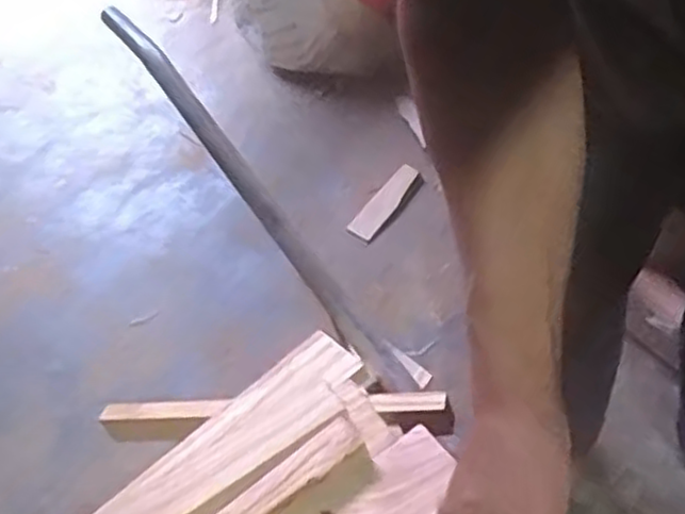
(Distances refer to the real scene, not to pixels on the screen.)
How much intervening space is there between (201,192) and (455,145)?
3.955 ft

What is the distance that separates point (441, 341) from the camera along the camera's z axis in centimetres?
130.3

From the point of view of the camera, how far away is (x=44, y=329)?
139.8 centimetres

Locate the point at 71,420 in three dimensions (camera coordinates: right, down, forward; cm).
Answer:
(-44.6, 26.9, 130.7)

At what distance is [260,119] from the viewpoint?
171.6cm

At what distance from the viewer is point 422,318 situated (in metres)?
1.329

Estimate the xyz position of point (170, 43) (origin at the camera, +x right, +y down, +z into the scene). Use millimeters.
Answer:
(-421, -527, 1861)

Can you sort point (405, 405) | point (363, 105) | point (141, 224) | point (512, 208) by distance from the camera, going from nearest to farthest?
point (512, 208)
point (405, 405)
point (141, 224)
point (363, 105)

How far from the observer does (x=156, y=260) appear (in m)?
1.483

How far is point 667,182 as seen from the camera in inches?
24.96

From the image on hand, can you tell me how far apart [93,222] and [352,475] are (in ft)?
3.544

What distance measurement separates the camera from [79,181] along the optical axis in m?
1.646

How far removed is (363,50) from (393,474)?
1.253m

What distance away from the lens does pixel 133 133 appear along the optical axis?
1719 mm

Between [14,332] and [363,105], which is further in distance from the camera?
[363,105]

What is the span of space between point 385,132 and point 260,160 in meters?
0.274

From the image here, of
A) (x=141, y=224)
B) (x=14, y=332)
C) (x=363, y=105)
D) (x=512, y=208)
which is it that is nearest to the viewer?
(x=512, y=208)

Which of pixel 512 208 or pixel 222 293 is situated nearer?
pixel 512 208

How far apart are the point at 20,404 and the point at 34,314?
188 millimetres

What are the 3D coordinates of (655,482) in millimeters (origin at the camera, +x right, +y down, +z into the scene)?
(459, 330, 1118)

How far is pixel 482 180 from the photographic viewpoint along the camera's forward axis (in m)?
0.380

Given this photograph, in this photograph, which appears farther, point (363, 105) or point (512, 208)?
point (363, 105)

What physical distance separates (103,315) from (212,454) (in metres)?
0.774
